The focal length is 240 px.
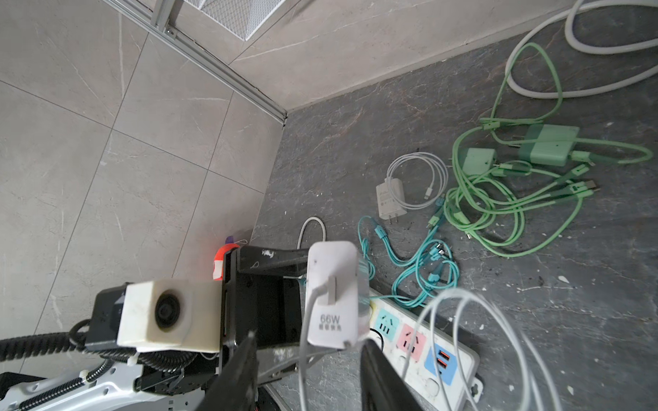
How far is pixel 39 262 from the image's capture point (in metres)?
0.51

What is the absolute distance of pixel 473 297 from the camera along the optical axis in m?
0.34

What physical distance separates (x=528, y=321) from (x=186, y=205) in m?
0.80

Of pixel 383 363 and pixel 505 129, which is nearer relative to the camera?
pixel 383 363

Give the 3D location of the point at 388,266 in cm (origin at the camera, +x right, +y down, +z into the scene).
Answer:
(10.3, 10.3, 44.0)

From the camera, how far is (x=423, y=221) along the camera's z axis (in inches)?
16.66

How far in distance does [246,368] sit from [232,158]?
2.678 ft

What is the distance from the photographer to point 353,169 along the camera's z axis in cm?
56.5

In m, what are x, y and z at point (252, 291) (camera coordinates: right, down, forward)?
(-0.063, 0.066, 0.192)

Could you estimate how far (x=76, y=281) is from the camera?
553mm

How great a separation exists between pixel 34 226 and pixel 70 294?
17.2 cm

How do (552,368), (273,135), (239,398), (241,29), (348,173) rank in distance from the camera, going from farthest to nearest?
(273,135)
(348,173)
(241,29)
(552,368)
(239,398)

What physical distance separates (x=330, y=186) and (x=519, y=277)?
15.21 inches

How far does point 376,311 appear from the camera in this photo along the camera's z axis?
397mm

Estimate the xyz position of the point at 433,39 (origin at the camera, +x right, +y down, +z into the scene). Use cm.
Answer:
(19.9, -29.9, 49.3)

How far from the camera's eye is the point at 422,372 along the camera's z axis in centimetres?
33.0

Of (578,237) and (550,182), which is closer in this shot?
(578,237)

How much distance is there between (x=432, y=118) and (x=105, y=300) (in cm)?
50.4

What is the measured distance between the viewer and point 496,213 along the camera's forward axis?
0.34 m

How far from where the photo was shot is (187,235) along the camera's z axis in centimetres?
72.4

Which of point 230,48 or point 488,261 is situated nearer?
point 488,261

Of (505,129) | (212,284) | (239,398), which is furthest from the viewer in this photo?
(505,129)

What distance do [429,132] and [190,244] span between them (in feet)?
2.35
